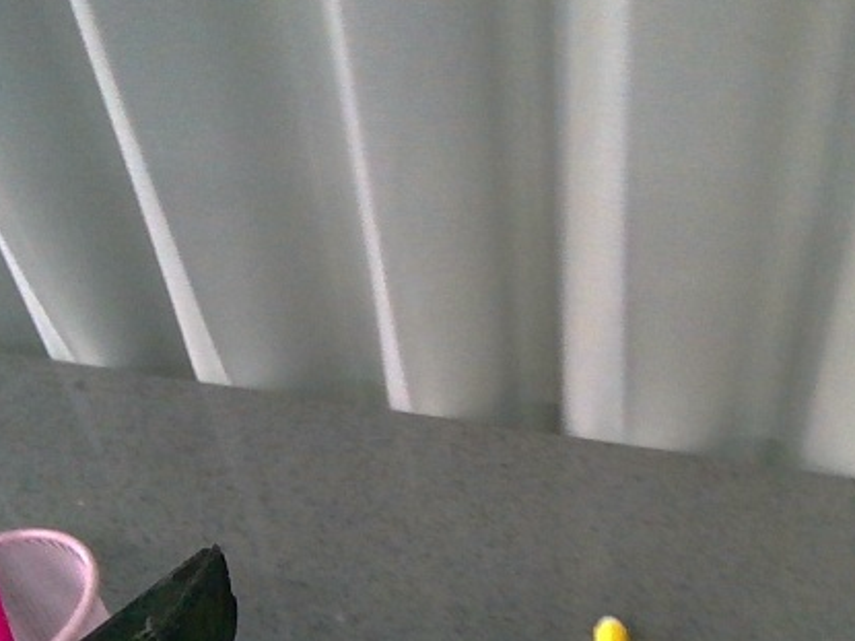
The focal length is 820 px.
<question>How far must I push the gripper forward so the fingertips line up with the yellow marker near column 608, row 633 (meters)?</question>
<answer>0.226 meters</answer>
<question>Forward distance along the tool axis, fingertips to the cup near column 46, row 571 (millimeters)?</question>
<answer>218 millimeters</answer>
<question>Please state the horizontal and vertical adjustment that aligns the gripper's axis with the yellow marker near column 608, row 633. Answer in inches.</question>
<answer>2.1 inches to the right, 9.8 inches down</answer>
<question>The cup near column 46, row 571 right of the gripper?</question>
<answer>No</answer>
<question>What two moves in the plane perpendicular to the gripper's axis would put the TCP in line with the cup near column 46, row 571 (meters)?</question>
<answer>0.221 meters to the left, 0.201 meters down</answer>
